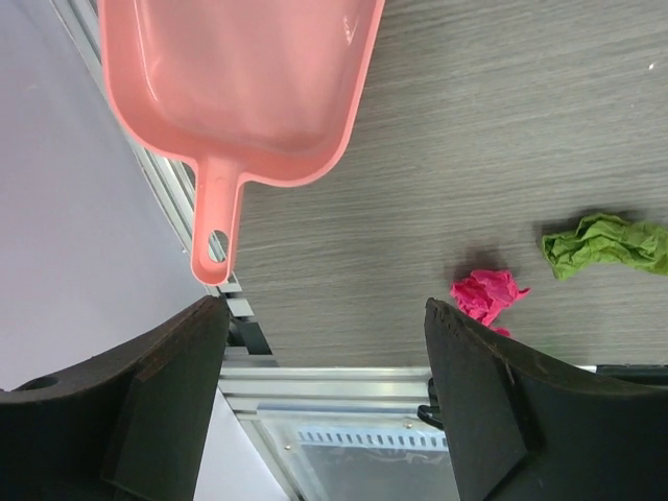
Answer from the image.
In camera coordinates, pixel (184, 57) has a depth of 0.23 meters.
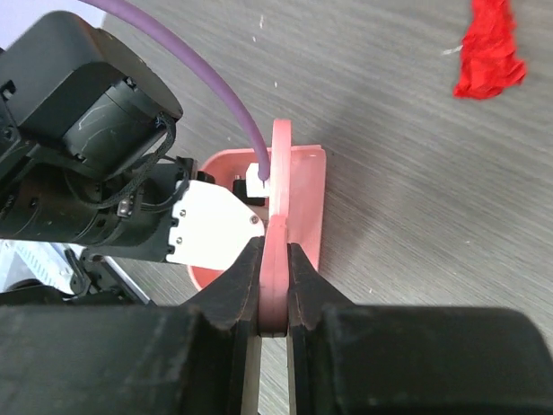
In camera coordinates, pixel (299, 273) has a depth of 0.10 meters.
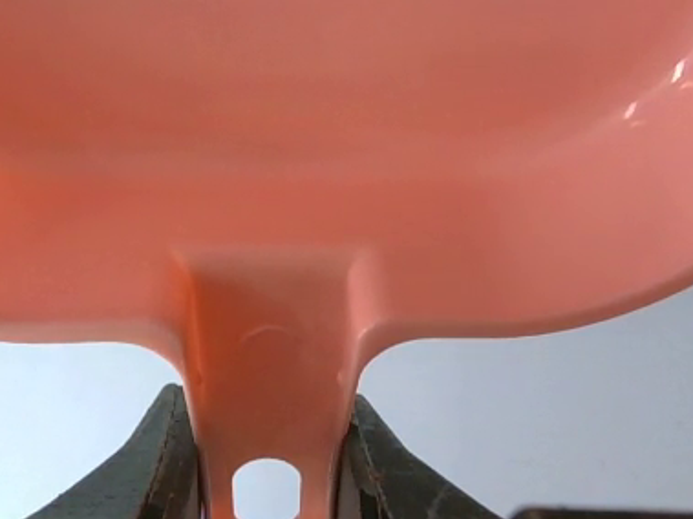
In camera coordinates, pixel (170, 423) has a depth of 0.11 meters.
